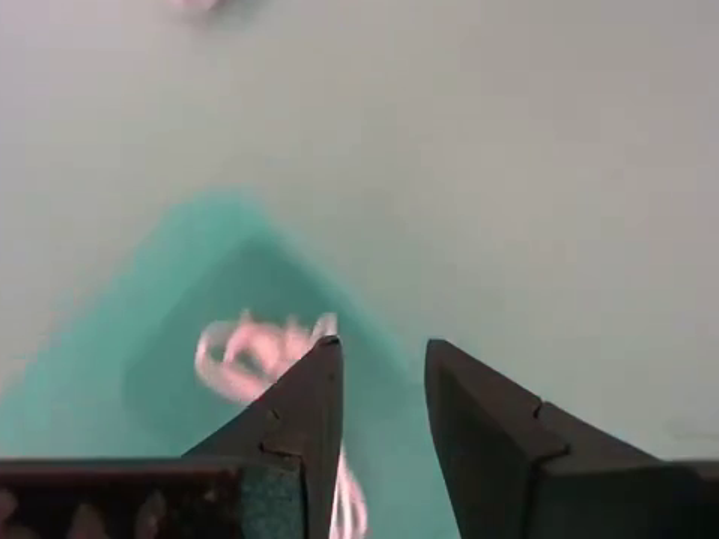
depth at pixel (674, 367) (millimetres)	218
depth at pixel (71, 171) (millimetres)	215
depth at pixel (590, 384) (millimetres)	218
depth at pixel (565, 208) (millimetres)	218
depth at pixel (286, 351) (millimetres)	219
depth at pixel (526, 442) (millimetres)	63
